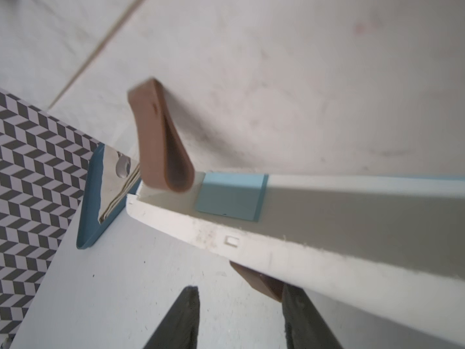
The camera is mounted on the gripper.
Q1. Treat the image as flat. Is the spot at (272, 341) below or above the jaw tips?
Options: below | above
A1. below

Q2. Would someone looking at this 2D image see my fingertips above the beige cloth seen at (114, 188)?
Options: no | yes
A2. no

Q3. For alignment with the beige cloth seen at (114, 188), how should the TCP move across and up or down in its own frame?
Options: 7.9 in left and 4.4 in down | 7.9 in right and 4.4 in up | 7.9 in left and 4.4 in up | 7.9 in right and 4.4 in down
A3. 7.9 in left and 4.4 in down

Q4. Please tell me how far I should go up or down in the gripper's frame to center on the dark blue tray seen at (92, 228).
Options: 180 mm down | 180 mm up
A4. 180 mm down

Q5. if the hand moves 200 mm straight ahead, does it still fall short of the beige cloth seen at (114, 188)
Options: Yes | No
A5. Yes

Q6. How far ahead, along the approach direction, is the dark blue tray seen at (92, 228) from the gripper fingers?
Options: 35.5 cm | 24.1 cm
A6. 24.1 cm

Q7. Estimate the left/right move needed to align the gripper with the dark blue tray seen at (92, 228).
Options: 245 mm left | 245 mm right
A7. 245 mm left

